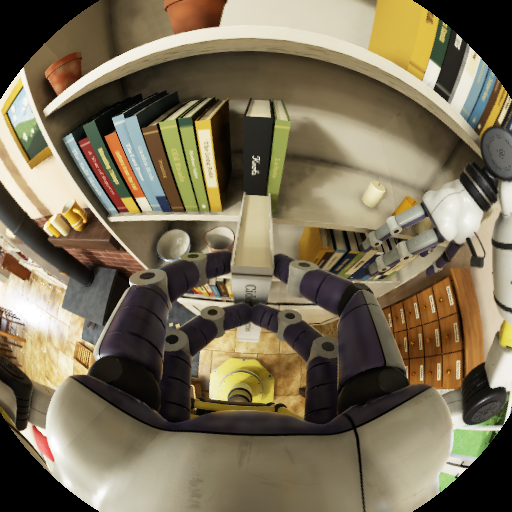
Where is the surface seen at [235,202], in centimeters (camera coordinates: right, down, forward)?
(-4.3, -11.3, 36.8)

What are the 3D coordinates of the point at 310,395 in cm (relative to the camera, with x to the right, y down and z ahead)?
(3.7, 9.5, 9.3)

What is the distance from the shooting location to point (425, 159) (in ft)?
1.19

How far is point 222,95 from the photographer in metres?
0.31

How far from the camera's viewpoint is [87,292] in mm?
892

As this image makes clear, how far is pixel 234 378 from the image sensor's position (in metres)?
1.22

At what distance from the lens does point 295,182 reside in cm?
41.2

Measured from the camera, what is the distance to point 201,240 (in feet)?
2.29

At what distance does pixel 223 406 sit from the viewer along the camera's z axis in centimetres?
49.5

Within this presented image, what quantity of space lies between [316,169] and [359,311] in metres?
0.47

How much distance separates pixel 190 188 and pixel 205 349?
5.113ft

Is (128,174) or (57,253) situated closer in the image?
(128,174)

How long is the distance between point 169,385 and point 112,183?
37.5cm

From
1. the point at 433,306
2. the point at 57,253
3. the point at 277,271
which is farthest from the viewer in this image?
the point at 57,253

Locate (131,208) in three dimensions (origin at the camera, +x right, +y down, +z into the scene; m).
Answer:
(-0.283, -0.108, 0.334)

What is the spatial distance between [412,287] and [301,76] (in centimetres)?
127.5

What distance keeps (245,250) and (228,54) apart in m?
0.45

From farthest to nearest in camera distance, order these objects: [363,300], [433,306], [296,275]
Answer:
[433,306] → [296,275] → [363,300]

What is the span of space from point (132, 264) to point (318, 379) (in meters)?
1.26

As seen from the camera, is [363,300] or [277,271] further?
[277,271]

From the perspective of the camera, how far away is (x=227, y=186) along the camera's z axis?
15.37 inches

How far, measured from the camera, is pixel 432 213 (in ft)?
0.64

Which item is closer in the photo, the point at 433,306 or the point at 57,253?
the point at 433,306
